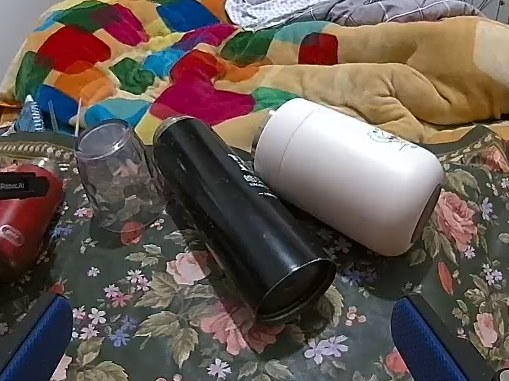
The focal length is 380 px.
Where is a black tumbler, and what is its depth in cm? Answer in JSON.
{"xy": [276, 263], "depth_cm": 21.8}
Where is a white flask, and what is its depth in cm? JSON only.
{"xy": [364, 180], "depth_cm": 23.8}
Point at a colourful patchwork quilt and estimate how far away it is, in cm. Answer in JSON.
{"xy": [139, 58], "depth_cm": 83.2}
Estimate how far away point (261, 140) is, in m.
0.287
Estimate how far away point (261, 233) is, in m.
0.236
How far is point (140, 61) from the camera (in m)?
0.830
